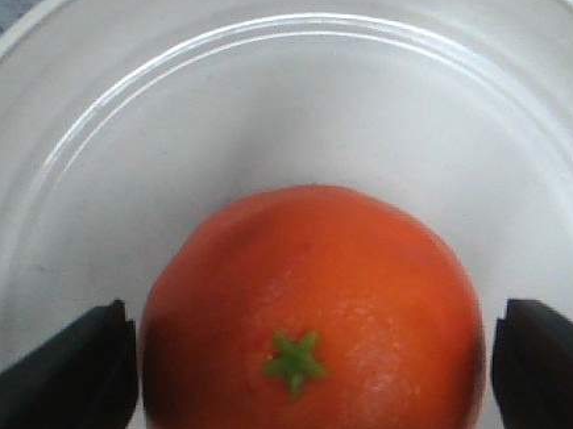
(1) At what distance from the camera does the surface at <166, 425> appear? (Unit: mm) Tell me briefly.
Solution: Somewhere near 110 mm.
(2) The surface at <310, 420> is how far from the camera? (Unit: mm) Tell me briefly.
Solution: 98 mm.
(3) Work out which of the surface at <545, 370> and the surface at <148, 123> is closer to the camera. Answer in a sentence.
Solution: The surface at <545, 370> is nearer.
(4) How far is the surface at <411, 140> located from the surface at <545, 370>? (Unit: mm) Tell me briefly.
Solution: ~92 mm
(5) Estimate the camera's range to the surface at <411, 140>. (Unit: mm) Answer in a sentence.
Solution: The camera is 175 mm from the surface at <411, 140>.
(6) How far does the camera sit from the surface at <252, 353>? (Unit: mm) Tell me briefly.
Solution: Somewhere near 101 mm.
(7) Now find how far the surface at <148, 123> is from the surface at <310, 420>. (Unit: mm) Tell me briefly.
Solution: Somewhere around 99 mm.
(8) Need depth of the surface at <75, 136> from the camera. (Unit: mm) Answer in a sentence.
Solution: The depth is 165 mm.
